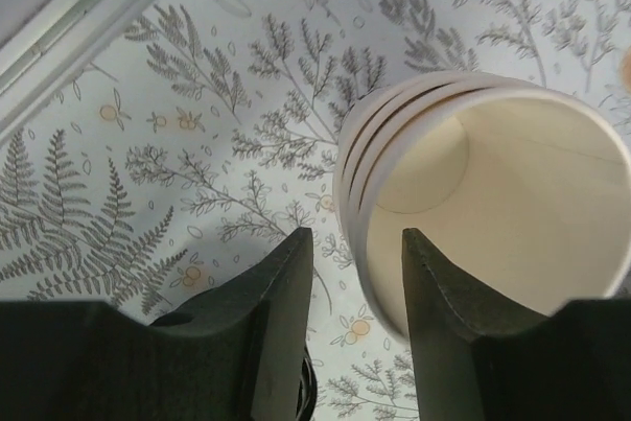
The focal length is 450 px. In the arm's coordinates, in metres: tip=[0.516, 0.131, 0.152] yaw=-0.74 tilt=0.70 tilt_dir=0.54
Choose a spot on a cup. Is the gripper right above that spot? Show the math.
Cup: pixel (497, 164)
Spot straight below the gripper: (311, 162)
Error right in the picture ≈ 0.078 m
Error up in the picture ≈ 0.011 m
Picture right, in the arm's axes = (cos(yaw), sin(yaw)) = (cos(-0.74), sin(-0.74)) = (0.738, -0.674)
Picture up, in the arm's axes = (-sin(yaw), cos(yaw)) = (0.674, 0.738)
Move = error right × picture right + error up × picture up = 0.078 × (0.738, -0.674) + 0.011 × (0.674, 0.738) = (0.065, -0.044) m
New position = tip + move = (0.516, 0.131) + (0.065, -0.044) = (0.581, 0.087) m
Length of the move = √(0.065² + (-0.044)²) = 0.078 m
Lined up (within 0.02 m)? 0.078 ≥ 0.02, so no
